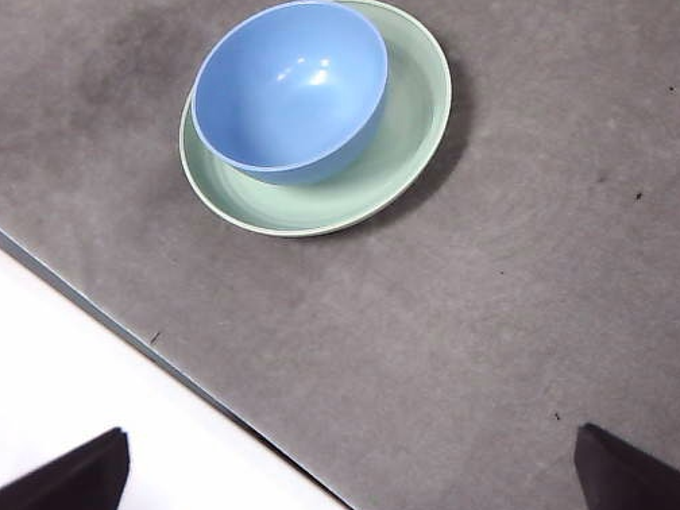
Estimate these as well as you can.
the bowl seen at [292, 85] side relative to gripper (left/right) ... Left.
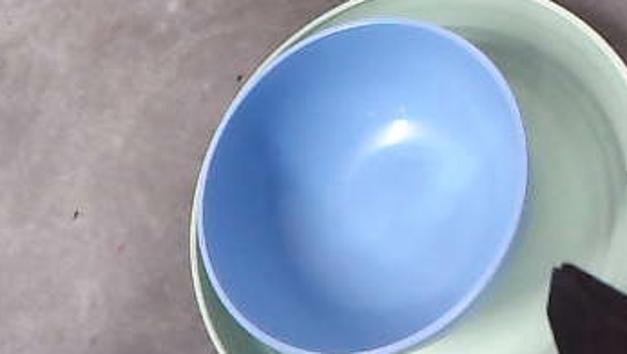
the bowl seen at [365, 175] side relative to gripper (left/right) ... Right.
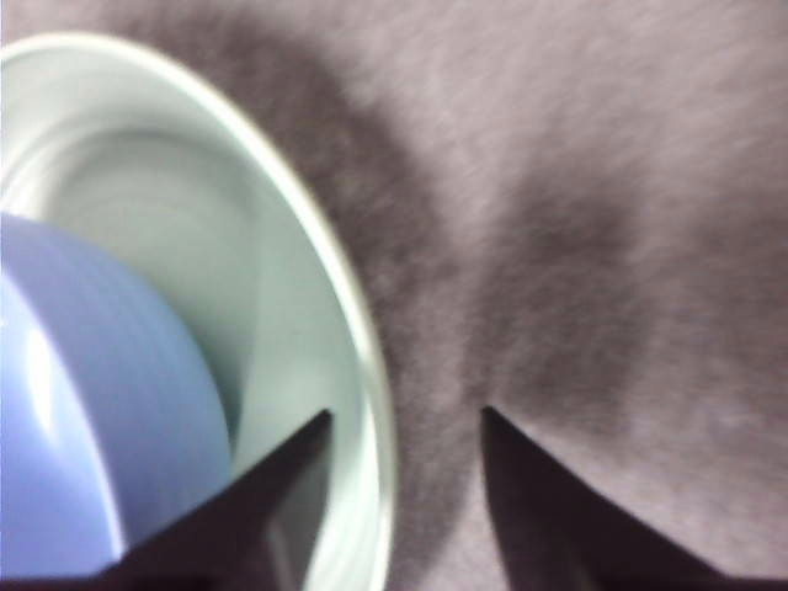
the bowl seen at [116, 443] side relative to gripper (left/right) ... Left.
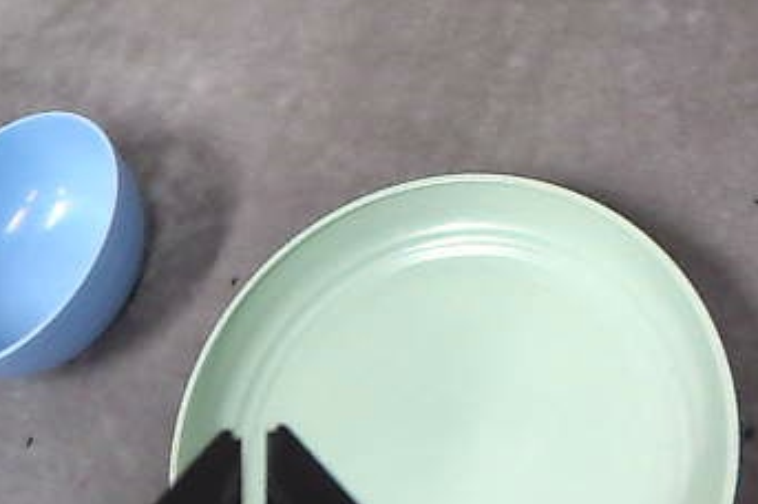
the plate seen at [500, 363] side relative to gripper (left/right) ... Right.
